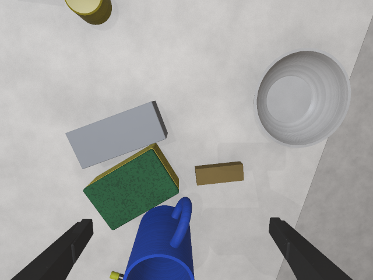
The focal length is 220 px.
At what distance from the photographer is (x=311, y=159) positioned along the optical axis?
281mm

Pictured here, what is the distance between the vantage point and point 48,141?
265 millimetres

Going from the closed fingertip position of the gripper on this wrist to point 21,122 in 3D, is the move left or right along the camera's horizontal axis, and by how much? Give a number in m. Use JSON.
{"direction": "left", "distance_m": 0.192}

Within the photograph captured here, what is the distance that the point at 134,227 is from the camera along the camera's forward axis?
0.954ft

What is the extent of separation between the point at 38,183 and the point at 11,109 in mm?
92

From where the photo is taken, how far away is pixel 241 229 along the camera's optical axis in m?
0.297

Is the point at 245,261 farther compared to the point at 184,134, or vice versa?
the point at 245,261

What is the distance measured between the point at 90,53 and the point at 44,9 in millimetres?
63

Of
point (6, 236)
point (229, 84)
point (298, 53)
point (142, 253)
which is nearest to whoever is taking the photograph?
point (142, 253)

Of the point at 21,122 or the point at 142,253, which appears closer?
the point at 142,253

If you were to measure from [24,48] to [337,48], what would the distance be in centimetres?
35.3

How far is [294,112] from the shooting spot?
0.265 meters

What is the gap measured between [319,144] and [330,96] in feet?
0.200

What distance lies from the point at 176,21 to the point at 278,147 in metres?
0.191

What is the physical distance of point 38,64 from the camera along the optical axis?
0.814 feet

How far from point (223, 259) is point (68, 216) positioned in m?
0.214

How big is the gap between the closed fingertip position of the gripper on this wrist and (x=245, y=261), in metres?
0.237

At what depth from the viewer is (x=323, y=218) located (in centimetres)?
100.7

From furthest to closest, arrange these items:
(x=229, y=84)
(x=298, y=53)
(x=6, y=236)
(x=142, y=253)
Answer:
(x=6, y=236), (x=229, y=84), (x=298, y=53), (x=142, y=253)

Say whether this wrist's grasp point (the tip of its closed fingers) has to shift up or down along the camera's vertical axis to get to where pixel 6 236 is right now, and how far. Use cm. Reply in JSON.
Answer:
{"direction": "down", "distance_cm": 7.7}

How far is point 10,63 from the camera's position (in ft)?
0.810

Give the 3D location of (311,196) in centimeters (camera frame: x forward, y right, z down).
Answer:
(98.3, 55.6, 25.0)

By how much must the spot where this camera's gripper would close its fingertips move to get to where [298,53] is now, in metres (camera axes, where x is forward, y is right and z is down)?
(0.107, 0.118, -0.136)

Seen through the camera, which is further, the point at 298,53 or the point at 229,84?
the point at 229,84

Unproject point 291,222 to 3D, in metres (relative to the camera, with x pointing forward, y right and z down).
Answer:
(0.297, 0.141, 0.111)

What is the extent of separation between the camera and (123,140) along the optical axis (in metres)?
0.228

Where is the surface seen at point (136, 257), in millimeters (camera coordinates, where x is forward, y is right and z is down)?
(204, -46, 108)
